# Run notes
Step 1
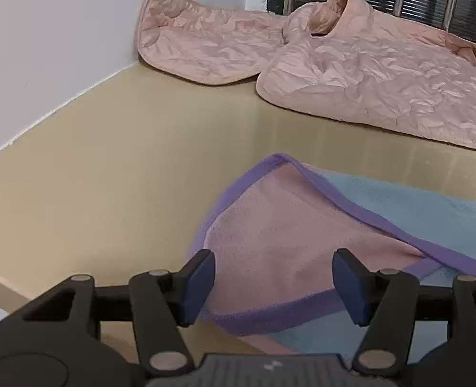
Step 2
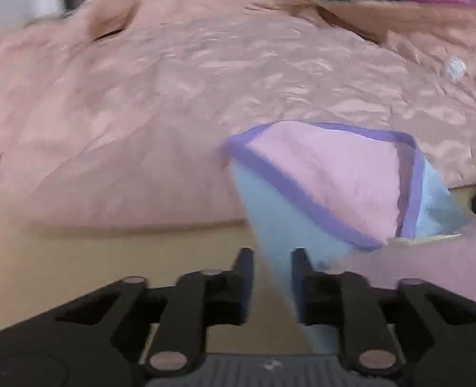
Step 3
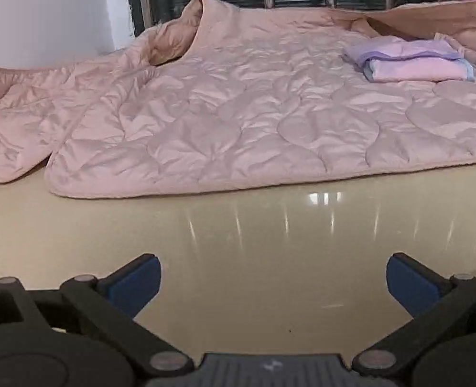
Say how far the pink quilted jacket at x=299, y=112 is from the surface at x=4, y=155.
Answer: approximately 31.3 centimetres
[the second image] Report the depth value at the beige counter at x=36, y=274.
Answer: approximately 16.7 centimetres
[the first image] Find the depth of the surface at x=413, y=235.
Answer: approximately 19.5 centimetres
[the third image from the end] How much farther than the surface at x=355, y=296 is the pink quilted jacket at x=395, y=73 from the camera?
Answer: approximately 34.8 centimetres
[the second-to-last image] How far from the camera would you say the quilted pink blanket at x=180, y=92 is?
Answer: approximately 31.3 centimetres
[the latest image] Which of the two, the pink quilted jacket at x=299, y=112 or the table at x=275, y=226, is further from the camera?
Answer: the pink quilted jacket
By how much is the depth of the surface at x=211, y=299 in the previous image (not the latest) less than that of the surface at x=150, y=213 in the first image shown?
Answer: 11.6 centimetres
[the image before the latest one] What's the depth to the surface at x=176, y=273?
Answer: approximately 17.8 centimetres
